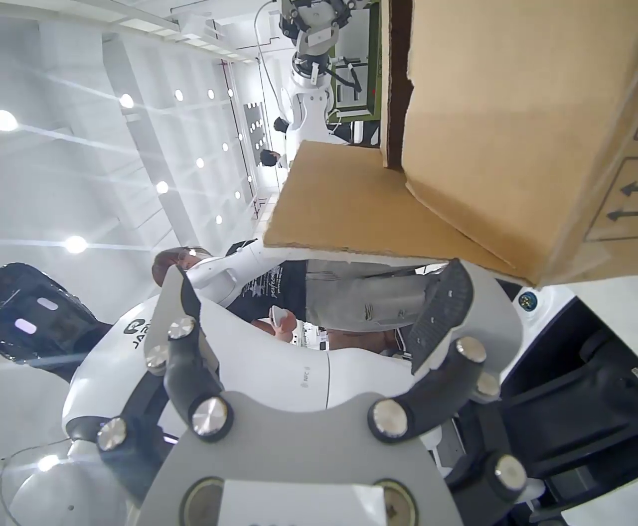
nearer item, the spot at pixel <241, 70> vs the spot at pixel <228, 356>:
The spot at pixel <228, 356>.
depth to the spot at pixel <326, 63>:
0.4 m.
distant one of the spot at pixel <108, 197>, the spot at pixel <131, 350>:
The spot at pixel <108, 197>.
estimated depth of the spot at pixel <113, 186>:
4.3 m.
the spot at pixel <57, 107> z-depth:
3.1 m.
